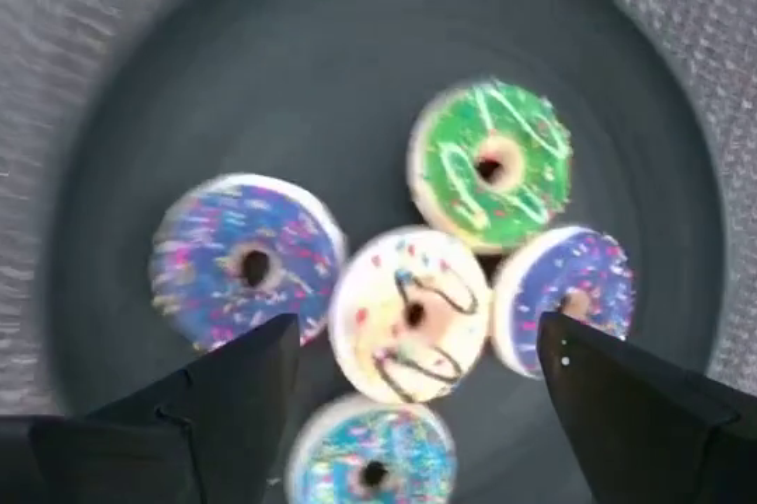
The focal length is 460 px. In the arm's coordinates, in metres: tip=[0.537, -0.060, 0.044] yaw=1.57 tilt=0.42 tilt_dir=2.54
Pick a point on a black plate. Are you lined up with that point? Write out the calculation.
Black plate: at (349, 97)
Going straight down, the gripper lands at: (408, 327)
Offset right in the picture: about -0.013 m
Offset up in the picture: about 0.064 m
Picture right, in the arm's axes = (cos(yaw), sin(yaw)) = (cos(1.57), sin(1.57)) = (0.001, 1.000)
Picture up, in the arm's axes = (-sin(yaw), cos(yaw)) = (-1.000, 0.001)
Move = offset right * picture right + offset up * picture up = -0.013 * (0.001, 1.000) + 0.064 * (-1.000, 0.001) = (-0.064, -0.013) m
New position = tip + move = (0.537, -0.060) + (-0.064, -0.013) = (0.473, -0.073) m
Distance to move = sqrt((-0.064)^2 + (-0.013)^2) = 0.065 m
Lined up (within 0.02 m)? 0.065 >= 0.02, so no
